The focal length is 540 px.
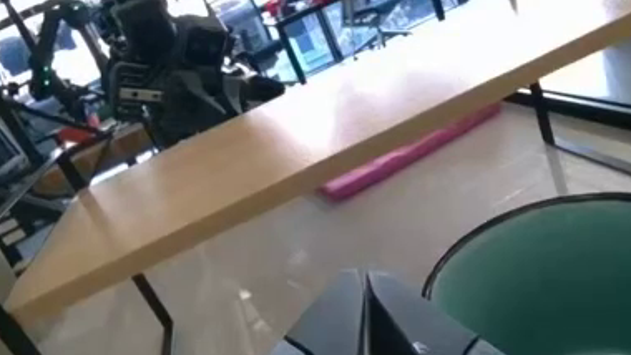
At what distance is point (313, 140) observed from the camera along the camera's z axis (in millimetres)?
306

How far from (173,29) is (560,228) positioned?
460 millimetres

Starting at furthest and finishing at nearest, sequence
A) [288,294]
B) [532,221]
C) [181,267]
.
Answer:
[181,267]
[288,294]
[532,221]

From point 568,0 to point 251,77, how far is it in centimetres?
35.0

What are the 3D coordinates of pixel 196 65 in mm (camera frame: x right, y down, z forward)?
(-126, -118, 580)

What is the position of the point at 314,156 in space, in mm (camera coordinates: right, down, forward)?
(0, -10, 276)

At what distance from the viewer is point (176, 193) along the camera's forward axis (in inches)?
12.74

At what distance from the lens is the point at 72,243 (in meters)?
0.320

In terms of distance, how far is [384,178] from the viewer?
2.044ft

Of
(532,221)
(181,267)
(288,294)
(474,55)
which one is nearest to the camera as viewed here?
(532,221)

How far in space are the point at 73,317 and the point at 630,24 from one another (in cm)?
59.4

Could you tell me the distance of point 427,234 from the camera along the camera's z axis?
1.605ft

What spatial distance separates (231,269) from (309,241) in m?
0.089

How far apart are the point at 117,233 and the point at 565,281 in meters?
0.236

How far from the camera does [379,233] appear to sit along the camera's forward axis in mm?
521

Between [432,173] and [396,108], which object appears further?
[432,173]

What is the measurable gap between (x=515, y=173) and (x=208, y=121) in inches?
12.16

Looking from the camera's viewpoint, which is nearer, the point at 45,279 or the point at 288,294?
the point at 45,279

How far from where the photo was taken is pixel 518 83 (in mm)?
276

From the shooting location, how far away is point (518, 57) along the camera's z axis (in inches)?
11.26

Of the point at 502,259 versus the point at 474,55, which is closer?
the point at 502,259

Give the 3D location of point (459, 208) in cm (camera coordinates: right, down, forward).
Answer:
(13.5, 2.9, 50.4)

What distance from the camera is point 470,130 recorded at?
643 mm
